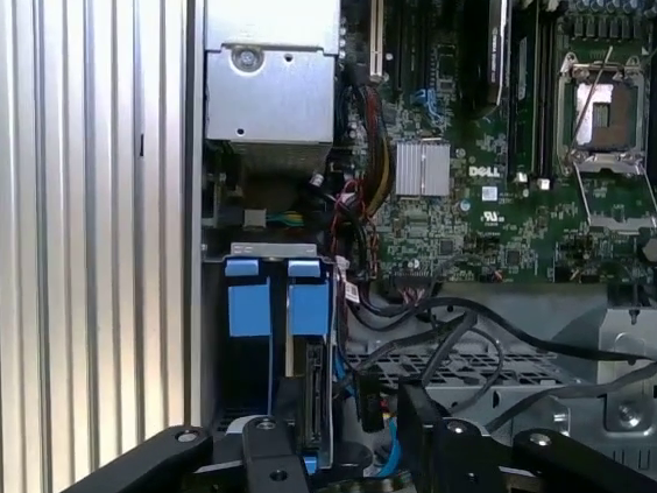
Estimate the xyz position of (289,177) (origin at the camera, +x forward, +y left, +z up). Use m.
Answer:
(0.358, 0.030, 0.053)

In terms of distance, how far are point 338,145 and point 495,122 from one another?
5.25 inches

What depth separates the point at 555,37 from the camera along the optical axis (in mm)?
384

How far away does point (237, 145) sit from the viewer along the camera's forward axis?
236 millimetres

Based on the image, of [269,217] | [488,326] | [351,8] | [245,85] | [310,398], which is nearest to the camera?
[245,85]

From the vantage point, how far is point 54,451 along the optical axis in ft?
1.203

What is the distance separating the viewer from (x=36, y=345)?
36.6cm

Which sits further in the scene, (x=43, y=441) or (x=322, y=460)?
(x=43, y=441)

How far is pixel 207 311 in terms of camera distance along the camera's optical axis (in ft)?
0.775

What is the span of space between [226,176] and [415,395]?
168 millimetres

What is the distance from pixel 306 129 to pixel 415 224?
17.9cm

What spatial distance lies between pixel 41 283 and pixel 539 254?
417 millimetres

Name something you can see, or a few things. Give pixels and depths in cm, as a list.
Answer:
- motherboard (489,203): 38.9 cm

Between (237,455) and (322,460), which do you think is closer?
(237,455)

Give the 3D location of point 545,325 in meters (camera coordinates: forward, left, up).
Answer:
(0.411, -0.192, -0.070)

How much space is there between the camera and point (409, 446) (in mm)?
129

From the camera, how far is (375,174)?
1.025ft

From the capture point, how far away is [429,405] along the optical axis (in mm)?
131
